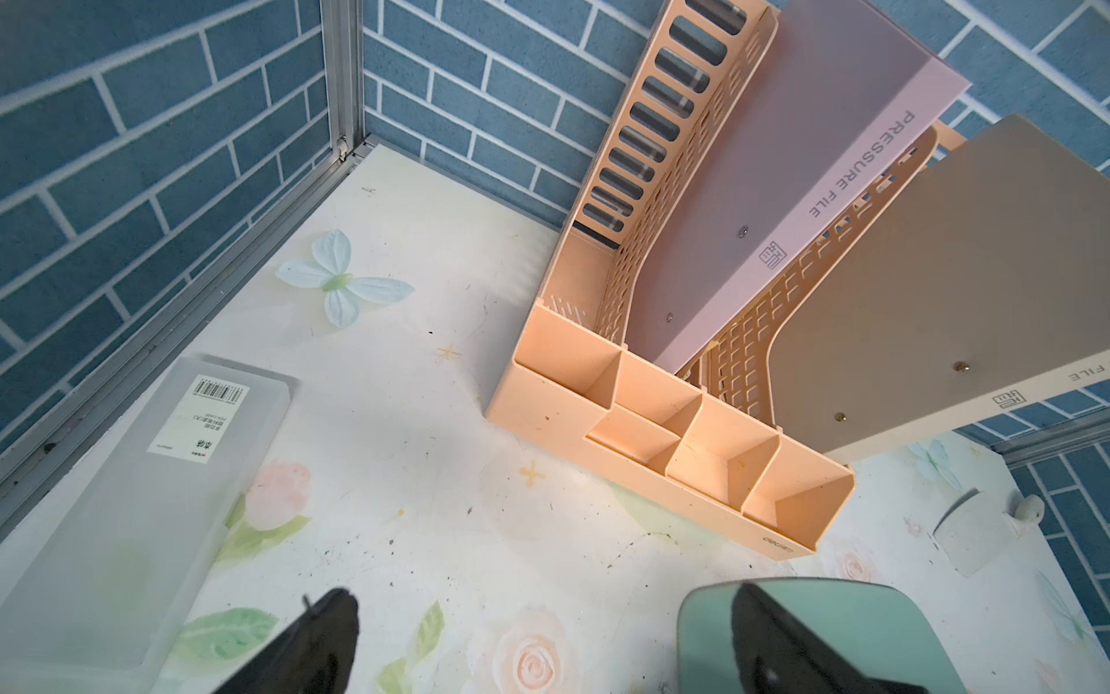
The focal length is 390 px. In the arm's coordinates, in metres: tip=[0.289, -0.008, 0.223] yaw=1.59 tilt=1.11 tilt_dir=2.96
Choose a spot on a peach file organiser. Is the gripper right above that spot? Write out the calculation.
Peach file organiser: pixel (645, 427)
Where the gripper would land: (422, 634)
Gap right in the image ≈ 0.158 m
Gap up in the image ≈ 0.141 m
Image right, in the arm's axes = (cos(yaw), sin(yaw)) = (cos(1.59), sin(1.59)) = (-0.019, 1.000)
Image up, in the arm's axes = (-sin(yaw), cos(yaw)) = (-1.000, -0.019)
Move = gap right · image right + gap up · image up = 0.158 · (-0.019, 1.000) + 0.141 · (-1.000, -0.019) = (-0.144, 0.155) m
New position = tip + move = (0.289, -0.008) + (-0.144, 0.155) = (0.145, 0.147) m
Length of the move = √((-0.144)² + 0.155²) = 0.212 m
Lined up (within 0.02 m)? 0.212 ≥ 0.02, so no
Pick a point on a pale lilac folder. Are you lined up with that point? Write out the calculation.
Pale lilac folder: pixel (850, 88)
Where the gripper would land: (422, 634)
Gap right in the image ≈ 0.154 m
Gap up in the image ≈ 0.229 m
Image right, in the arm's axes = (cos(yaw), sin(yaw)) = (cos(1.59), sin(1.59)) = (-0.019, 1.000)
Image up, in the arm's axes = (-sin(yaw), cos(yaw)) = (-1.000, -0.019)
Move = gap right · image right + gap up · image up = 0.154 · (-0.019, 1.000) + 0.229 · (-1.000, -0.019) = (-0.232, 0.150) m
New position = tip + move = (0.289, -0.008) + (-0.232, 0.150) = (0.057, 0.142) m
Length of the move = √((-0.232)² + 0.150²) = 0.276 m
Lined up (within 0.02 m)? 0.276 ≥ 0.02, so no
